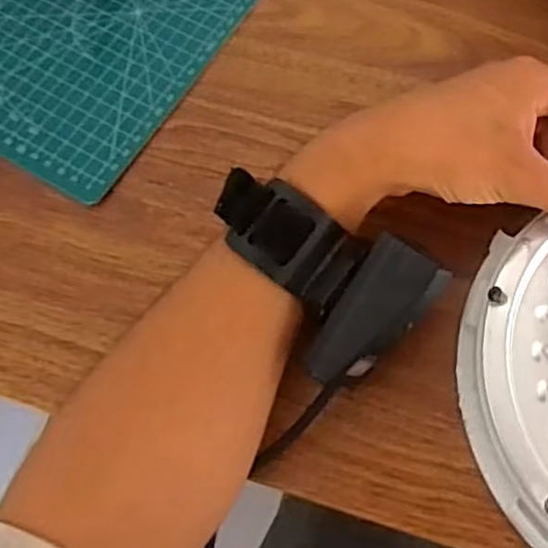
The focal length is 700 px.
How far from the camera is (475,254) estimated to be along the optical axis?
1.124 feet

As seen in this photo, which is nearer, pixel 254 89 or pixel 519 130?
pixel 519 130

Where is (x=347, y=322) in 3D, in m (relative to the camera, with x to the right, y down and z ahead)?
(0.032, 0.020, 0.300)

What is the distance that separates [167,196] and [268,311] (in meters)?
0.12

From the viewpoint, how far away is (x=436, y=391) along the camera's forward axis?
1.086 feet

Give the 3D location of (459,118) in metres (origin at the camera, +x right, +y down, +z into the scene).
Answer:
(0.080, -0.067, 0.289)

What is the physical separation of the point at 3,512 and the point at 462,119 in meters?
0.24

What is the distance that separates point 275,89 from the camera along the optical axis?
39.7 centimetres

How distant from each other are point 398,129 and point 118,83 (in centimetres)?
19.6

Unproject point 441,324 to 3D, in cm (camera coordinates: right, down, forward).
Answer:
(8.2, 2.4, 33.7)

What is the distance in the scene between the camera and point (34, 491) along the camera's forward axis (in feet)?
0.99

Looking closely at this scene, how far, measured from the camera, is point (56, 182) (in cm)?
40.6

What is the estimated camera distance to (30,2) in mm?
447

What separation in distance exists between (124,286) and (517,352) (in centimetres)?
20.1

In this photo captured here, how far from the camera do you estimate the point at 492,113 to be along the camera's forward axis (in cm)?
29.0

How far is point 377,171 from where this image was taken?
295mm

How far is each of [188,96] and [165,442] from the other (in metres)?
0.20

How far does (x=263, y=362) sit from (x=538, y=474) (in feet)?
0.42

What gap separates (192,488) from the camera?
306mm
